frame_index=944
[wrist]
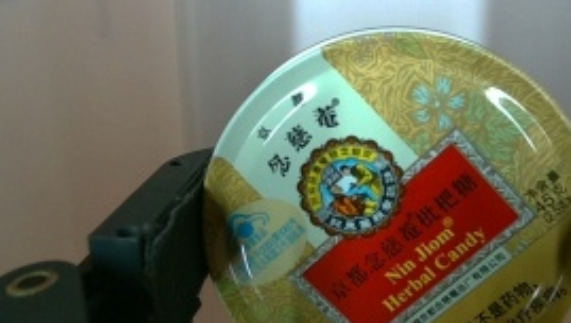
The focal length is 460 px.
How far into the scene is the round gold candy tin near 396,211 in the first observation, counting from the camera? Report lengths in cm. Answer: 6.9 centimetres.
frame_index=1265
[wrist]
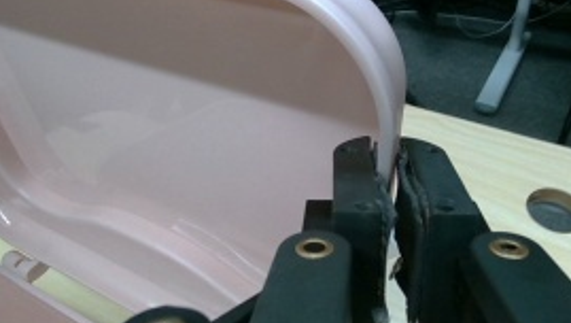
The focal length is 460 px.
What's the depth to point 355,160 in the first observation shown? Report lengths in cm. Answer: 6.8 centimetres.
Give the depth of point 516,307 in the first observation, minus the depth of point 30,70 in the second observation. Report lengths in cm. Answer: -13.6 centimetres.
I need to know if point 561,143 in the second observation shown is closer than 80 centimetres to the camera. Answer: Nope.
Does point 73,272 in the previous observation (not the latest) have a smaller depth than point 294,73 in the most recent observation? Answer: Yep.
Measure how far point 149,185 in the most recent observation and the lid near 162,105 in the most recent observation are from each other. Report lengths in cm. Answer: 4.7 centimetres.
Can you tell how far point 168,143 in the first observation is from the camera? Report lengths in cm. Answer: 15.4 centimetres.
